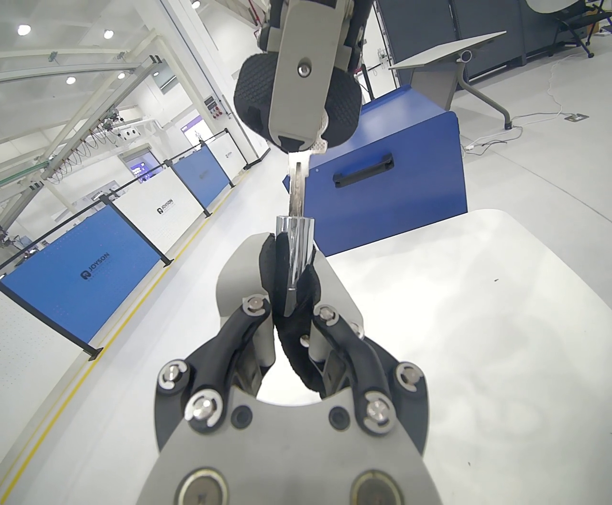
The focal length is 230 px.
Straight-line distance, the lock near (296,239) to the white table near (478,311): 0.38 m.
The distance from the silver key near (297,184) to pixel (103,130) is 6.77 m.
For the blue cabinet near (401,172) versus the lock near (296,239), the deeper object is the blue cabinet.
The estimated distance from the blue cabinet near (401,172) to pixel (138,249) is 3.69 m.
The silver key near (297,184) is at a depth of 0.11 m.
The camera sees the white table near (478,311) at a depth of 0.34 m.
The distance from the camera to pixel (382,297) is 0.45 m.
